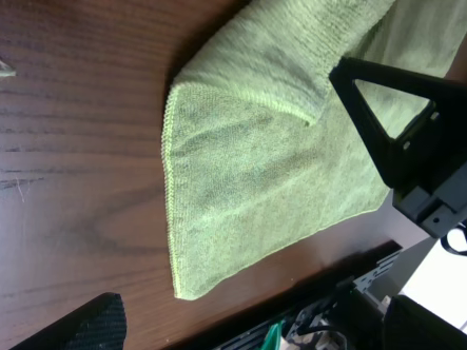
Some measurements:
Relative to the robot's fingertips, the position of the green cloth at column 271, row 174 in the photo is higher.
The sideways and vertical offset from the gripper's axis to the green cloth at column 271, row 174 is 1.5cm right and 3.1cm down.
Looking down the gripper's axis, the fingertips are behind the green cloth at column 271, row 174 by 16.7cm.
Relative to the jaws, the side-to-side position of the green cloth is 1.5cm right.
